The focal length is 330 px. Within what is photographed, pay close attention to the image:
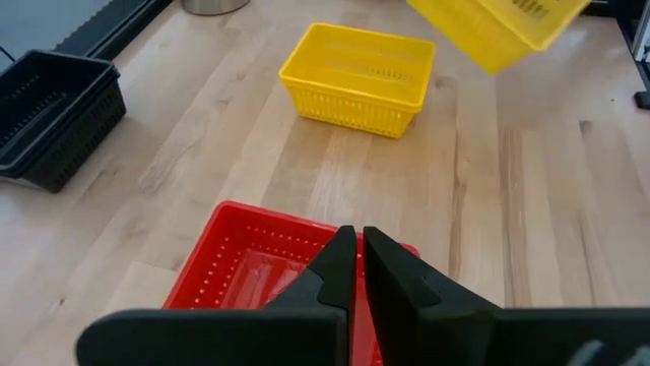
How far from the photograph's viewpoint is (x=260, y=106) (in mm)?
413

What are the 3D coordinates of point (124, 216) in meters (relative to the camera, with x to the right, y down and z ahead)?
(-0.203, 0.030, 0.327)

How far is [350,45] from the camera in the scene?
403 mm

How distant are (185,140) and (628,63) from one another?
0.598 meters

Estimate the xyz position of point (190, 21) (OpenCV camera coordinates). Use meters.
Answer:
(-0.222, -0.266, 0.529)

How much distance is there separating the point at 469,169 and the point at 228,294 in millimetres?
270

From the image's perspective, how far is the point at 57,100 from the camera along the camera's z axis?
40.2cm

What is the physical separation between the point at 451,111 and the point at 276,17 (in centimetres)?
32.3

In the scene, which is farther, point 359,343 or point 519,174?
point 519,174

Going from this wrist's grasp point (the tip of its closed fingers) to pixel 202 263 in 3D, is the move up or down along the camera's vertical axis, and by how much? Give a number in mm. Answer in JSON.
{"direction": "down", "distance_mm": 38}

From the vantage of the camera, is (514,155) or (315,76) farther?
(315,76)

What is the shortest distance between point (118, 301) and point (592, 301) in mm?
401

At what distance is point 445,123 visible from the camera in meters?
0.391

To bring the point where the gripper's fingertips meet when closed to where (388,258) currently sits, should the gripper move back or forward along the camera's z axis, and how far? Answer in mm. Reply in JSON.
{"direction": "back", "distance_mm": 31}

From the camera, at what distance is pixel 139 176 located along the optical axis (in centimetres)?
35.5

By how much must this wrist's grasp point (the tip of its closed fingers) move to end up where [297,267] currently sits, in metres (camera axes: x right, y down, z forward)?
(-0.036, 0.050, 0.172)

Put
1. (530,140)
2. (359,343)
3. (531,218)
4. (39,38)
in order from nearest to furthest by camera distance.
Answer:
(359,343) → (531,218) → (530,140) → (39,38)

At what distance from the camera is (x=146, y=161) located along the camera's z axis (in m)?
0.367

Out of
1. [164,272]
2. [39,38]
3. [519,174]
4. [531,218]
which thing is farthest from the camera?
[39,38]

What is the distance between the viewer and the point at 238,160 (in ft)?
1.198

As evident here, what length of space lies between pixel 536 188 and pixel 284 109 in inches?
11.63

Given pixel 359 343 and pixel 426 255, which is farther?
pixel 426 255

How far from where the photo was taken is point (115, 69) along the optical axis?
367mm

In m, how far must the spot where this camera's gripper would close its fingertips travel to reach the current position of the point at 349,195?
0.227

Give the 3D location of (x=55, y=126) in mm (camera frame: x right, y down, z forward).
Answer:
(-261, -57, 312)

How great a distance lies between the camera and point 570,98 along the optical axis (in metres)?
0.414

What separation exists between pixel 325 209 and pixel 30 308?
0.267 metres
